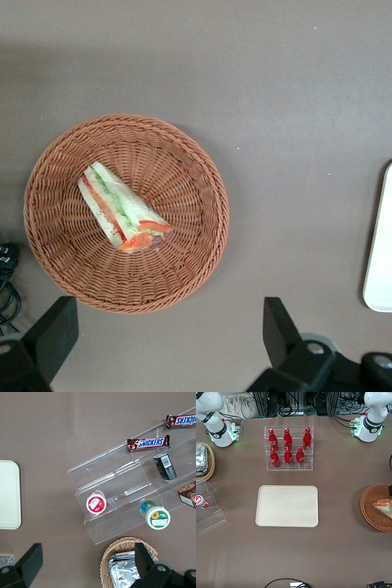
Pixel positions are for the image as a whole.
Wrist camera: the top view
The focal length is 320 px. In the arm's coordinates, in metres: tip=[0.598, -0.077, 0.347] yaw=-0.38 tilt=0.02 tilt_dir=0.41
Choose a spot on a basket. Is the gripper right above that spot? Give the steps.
Basket: pixel (55, 269)
Where the gripper would land: (184, 201)
Offset right in the image ~ -0.192 m
Offset up in the image ~ -0.093 m
Image right, in the arm's axes = (cos(yaw), sin(yaw)) = (cos(-0.38), sin(-0.38)) = (0.929, -0.371)
Image up, in the arm's axes = (-sin(yaw), cos(yaw)) = (0.371, 0.929)
Move = offset right * image right + offset up * image up = -0.192 * (0.929, -0.371) + (-0.093) * (0.371, 0.929) = (-0.213, -0.015) m
Target = tip + move = (0.598, -0.077) + (-0.213, -0.015) = (0.385, -0.092) m
Length of the move = sqrt((-0.213)**2 + (-0.015)**2) = 0.214 m
Lined up (within 0.02 m)? 0.214 >= 0.02, so no
